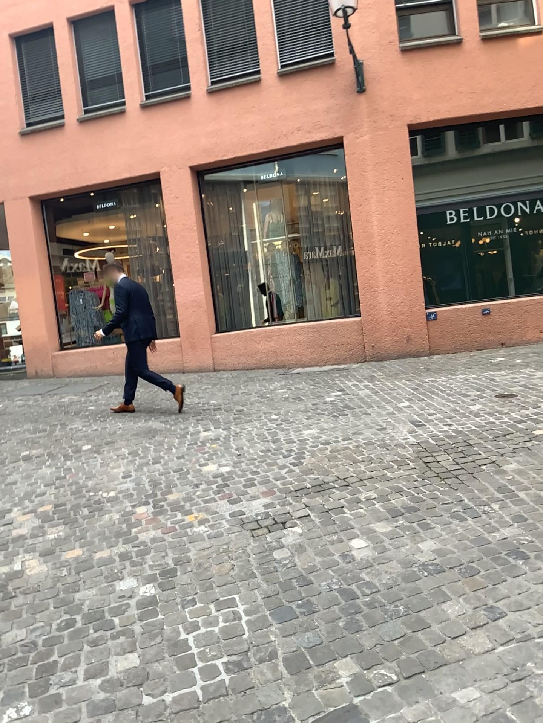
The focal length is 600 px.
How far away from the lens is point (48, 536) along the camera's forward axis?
3578 millimetres

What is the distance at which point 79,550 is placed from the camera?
3.34 m

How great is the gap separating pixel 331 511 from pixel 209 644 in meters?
1.30

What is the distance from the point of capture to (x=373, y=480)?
392 centimetres

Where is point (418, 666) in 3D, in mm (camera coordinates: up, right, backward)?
(-1122, 531, -2141)

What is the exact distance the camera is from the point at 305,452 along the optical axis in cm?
466

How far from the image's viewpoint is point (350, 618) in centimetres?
245

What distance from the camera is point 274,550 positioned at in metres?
3.10

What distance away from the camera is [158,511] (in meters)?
3.78

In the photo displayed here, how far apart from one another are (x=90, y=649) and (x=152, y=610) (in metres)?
0.32

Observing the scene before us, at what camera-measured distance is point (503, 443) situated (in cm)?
436

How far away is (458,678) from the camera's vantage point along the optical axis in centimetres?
206

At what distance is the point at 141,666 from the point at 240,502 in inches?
61.1

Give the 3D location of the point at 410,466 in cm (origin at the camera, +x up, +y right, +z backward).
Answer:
(-77, 96, -410)

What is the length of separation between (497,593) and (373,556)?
61 cm

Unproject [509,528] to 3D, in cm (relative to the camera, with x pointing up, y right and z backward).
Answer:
(-89, 121, -304)

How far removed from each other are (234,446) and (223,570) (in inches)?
80.1
